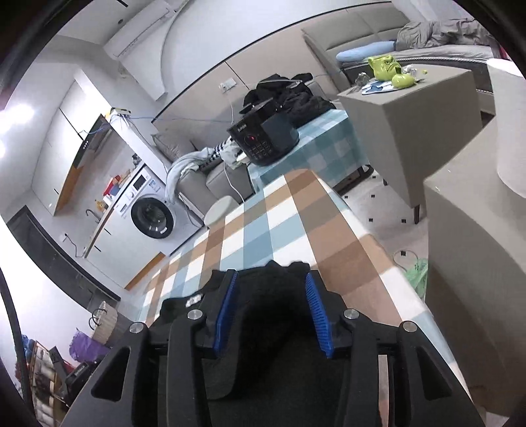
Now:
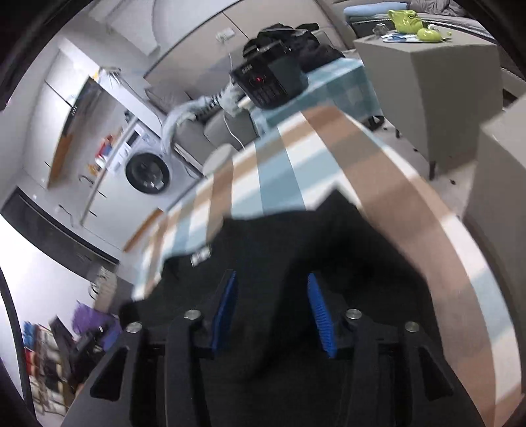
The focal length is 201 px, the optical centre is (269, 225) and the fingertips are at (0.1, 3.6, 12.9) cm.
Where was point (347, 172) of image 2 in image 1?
[310, 235]
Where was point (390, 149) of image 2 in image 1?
[349, 211]
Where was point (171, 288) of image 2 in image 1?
[169, 319]
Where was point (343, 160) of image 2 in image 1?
[308, 224]
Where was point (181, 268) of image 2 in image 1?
[177, 306]
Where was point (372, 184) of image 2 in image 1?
[328, 245]
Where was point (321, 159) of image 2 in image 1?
[292, 222]
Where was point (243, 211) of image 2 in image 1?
[229, 266]
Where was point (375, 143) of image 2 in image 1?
[337, 207]
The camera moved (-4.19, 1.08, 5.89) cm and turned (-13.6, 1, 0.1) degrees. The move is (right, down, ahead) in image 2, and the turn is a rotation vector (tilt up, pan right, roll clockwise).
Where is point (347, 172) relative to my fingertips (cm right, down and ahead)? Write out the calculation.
Match in image 1: (310, 235)
Lens distortion: too large to triangulate
Depth by eye ≈ 23.1 cm
Right of the camera ≈ 9.6 cm
Down from the camera ≈ -6.6 cm
Offset = (right, down, depth) - fingertips = (9.6, -6.6, 23.1) - (0.1, 3.6, 12.9) = (9.5, -10.2, 10.2) cm
Between the fingers? no
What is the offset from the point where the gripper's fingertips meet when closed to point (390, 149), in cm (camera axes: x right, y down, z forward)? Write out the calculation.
Match in image 1: (349, 211)
Lens distortion: too large to triangulate
Depth by eye ≈ 20.7 cm
Right of the camera ≈ 15.2 cm
Down from the camera ≈ -9.6 cm
Offset = (right, down, depth) - fingertips = (15.2, -9.6, 20.7) - (0.1, 3.6, 12.9) = (15.1, -13.2, 7.8) cm
Between the fingers? no
